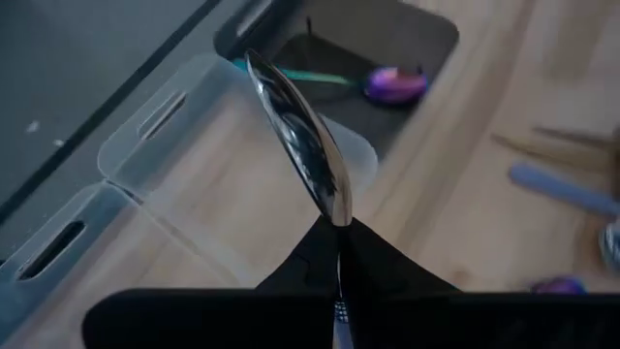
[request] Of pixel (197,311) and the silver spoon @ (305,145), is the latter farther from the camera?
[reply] yes
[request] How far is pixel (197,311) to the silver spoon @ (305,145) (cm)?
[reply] Somewhere around 6.6 cm.
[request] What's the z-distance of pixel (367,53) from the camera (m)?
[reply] Looks like 0.364 m.
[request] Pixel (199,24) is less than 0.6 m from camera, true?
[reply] yes
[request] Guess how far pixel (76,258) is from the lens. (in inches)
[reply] Approximately 11.0 in.
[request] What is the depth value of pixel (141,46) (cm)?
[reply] Somewhere near 39.3 cm.
